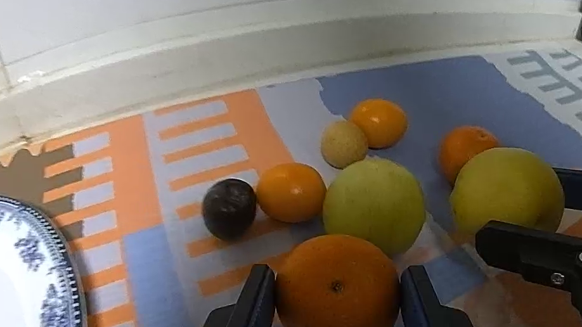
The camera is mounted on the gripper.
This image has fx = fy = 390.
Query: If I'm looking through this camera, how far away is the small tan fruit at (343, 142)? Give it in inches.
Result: 8.9 in
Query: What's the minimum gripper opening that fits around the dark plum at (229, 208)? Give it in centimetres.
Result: 2.7 cm
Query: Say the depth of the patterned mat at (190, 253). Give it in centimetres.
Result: 18.4 cm
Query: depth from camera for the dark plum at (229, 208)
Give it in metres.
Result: 0.179 m
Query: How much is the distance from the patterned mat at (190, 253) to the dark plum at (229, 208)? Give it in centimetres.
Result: 3.4 cm
